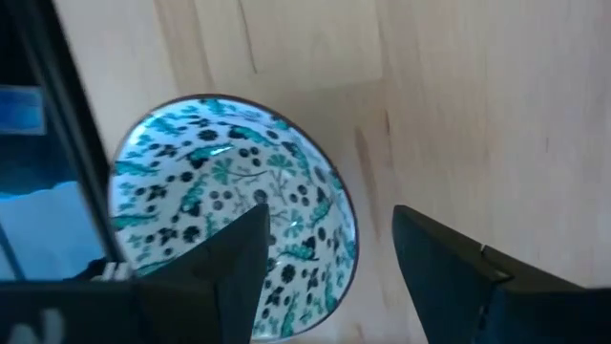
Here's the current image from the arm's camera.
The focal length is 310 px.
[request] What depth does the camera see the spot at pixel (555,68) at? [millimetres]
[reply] Close to 144mm.
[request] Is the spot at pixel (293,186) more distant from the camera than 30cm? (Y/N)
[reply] N
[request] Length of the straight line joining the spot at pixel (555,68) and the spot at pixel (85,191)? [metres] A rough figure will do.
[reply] Around 0.30m, point to point.
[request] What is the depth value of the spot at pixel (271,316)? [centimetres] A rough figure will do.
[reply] The spot at pixel (271,316) sits about 16cm away.
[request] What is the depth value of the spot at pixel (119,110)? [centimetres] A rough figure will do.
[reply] I'd say 22cm.
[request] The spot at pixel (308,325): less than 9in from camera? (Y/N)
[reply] Y
